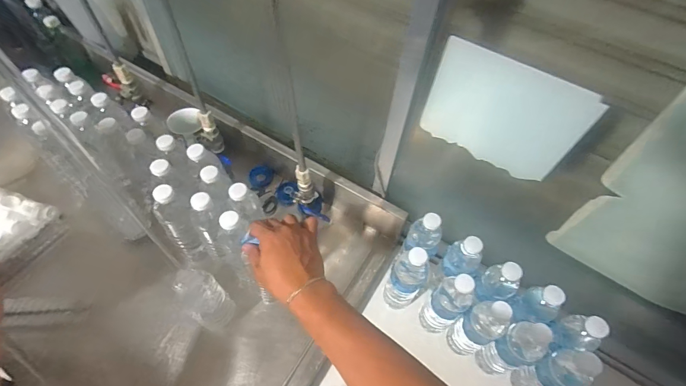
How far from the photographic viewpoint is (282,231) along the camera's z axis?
1.563 ft

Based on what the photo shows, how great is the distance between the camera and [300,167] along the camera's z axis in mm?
635

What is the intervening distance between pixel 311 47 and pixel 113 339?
0.81m

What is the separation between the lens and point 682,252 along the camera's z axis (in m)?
0.55

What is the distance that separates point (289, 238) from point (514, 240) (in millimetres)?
461

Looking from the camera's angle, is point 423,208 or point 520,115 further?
point 423,208

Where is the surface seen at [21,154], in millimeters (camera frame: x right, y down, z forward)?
(-777, -93, 849)

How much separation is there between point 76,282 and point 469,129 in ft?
2.69

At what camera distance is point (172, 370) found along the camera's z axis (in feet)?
2.06

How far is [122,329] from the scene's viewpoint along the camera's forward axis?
68.1cm

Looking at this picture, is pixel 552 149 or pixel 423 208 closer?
pixel 552 149

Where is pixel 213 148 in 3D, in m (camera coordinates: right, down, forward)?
(-0.284, -0.098, 0.768)

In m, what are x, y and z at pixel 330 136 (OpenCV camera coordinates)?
(-0.031, -0.139, 0.859)

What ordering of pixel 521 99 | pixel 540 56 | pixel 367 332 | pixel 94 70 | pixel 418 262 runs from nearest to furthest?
pixel 367 332 < pixel 521 99 < pixel 418 262 < pixel 540 56 < pixel 94 70

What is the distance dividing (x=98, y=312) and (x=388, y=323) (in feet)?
1.89

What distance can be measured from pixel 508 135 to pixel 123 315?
771 mm

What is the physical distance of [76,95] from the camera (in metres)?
0.73

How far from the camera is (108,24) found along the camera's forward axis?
92.2 cm

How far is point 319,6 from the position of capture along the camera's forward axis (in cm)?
87.5

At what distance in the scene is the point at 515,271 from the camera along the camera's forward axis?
0.60 m

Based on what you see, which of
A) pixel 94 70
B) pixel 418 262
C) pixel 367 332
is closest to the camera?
pixel 367 332

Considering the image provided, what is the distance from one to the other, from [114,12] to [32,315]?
772mm

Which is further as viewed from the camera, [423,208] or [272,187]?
[272,187]
